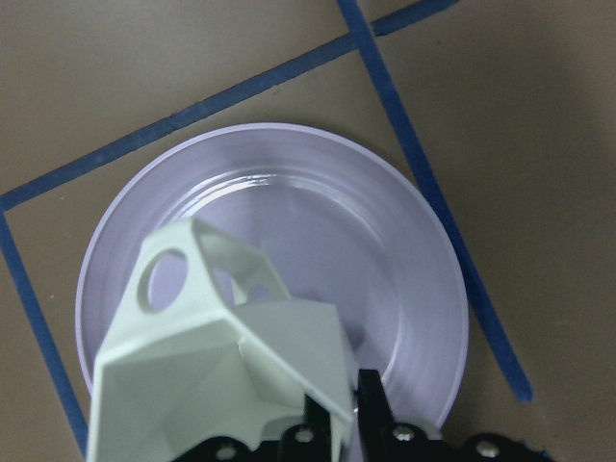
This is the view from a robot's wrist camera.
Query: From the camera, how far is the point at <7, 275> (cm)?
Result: 26.2 cm.
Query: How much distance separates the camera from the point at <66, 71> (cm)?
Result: 25.8 cm.
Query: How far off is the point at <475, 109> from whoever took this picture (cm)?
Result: 23.6 cm.
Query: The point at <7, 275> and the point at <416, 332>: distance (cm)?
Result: 23.8 cm.
